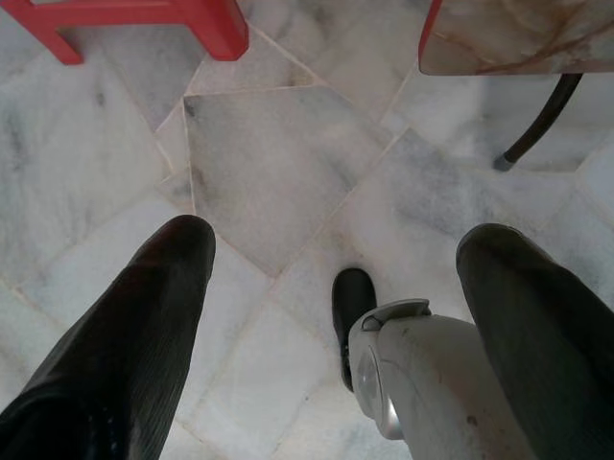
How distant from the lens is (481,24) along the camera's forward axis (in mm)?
310

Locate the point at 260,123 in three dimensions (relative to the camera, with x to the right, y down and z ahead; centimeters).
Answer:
(-8.1, -17.5, 64.9)

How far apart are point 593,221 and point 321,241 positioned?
0.433m

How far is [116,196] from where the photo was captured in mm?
659

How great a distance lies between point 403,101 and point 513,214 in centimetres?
25.5

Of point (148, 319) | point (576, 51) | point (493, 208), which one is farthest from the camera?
point (493, 208)

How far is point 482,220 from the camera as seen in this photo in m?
0.625

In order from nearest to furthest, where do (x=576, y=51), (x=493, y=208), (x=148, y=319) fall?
1. (x=148, y=319)
2. (x=576, y=51)
3. (x=493, y=208)

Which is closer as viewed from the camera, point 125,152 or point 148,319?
point 148,319

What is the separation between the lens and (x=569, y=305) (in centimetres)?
6.7

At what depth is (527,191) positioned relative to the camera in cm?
62.2

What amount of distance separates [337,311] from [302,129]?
0.986 ft

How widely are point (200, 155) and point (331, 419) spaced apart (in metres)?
0.481

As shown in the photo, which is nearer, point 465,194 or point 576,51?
point 576,51

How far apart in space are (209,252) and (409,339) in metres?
0.161

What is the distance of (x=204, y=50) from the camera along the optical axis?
0.659 meters

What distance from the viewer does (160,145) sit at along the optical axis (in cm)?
65.7

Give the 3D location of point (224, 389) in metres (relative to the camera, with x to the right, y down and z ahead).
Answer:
(-0.139, 0.265, 0.636)

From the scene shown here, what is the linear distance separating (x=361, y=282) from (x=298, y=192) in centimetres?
17.7

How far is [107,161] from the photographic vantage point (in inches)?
26.06

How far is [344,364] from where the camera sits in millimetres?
618

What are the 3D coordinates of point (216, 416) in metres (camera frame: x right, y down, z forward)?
(-0.152, 0.309, 0.635)

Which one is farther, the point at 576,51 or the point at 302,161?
the point at 302,161
